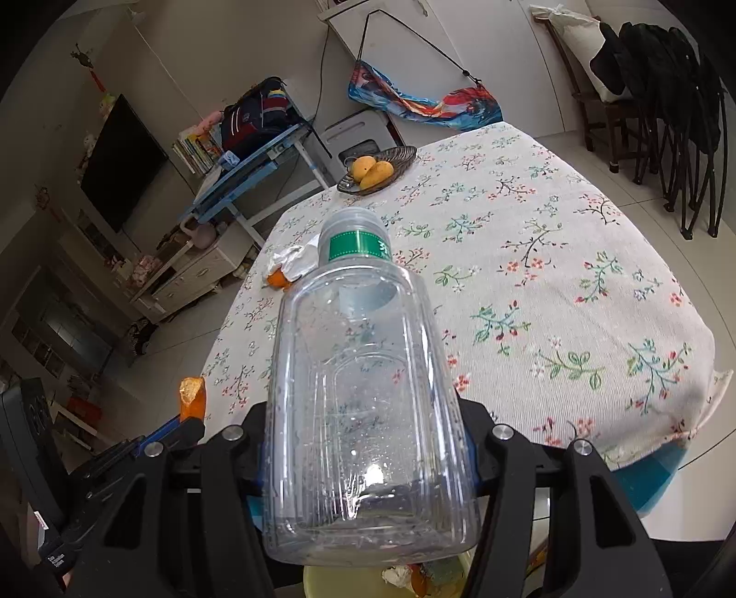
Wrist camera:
<question>The spot at 254,392 is how far from the empty bottle at 364,391? Use centimetres.</question>
<answer>~20 cm.</answer>
<question>I'd like the distance from the camera to the spot at 394,310. Use centimetres.</question>
<answer>~10 cm.</answer>
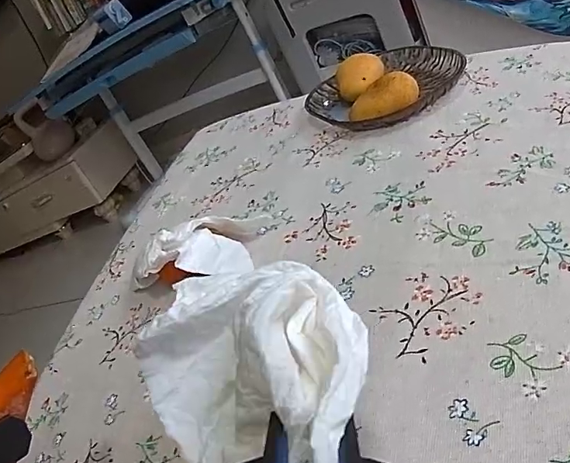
<question>The crumpled white tissue at 267,343 is how far from the spot at 176,327? Use centimetres.</question>
<answer>~4 cm.</answer>
<question>I'd like the distance from the camera to the crumpled white tissue at 267,343. Use centimetres.</question>
<answer>~11 cm.</answer>
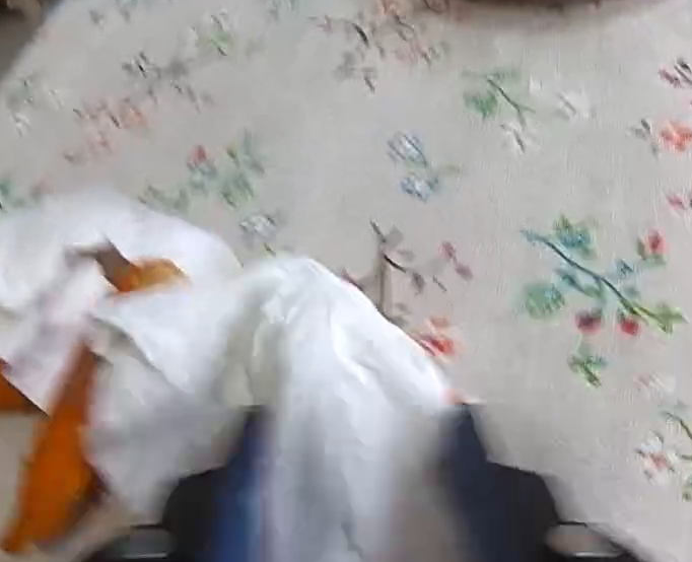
<question>The crumpled tissue at 319,364 is how far from the spot at 82,505? Use centimetres.</question>
<answer>~8 cm.</answer>
<question>I'd like the distance from the camera to the crumpled tissue at 319,364. Use centimetres.</question>
<answer>~11 cm.</answer>
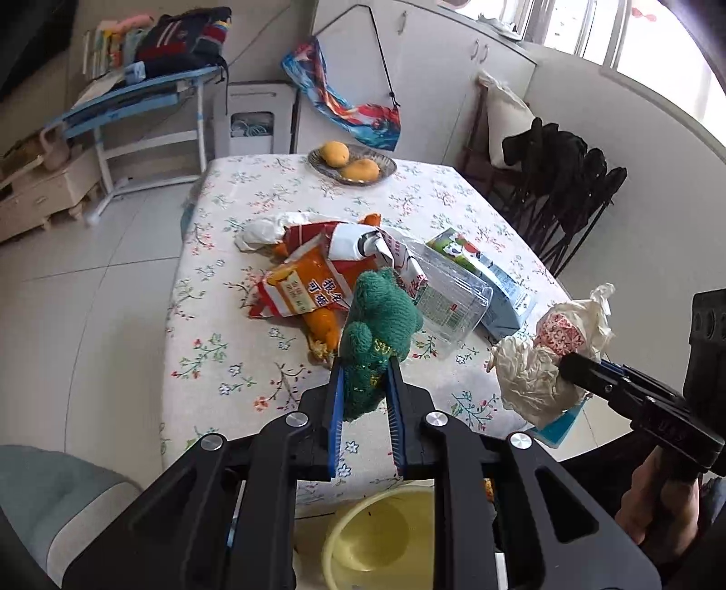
<question>The spot at 181,207 is how far from the green knitted toy at 377,331? Use centimetres.</question>
<answer>~124 cm.</answer>
<question>I'd like the distance from the camera to the green knitted toy at 377,331. Use centimetres.</question>
<answer>~11 cm.</answer>
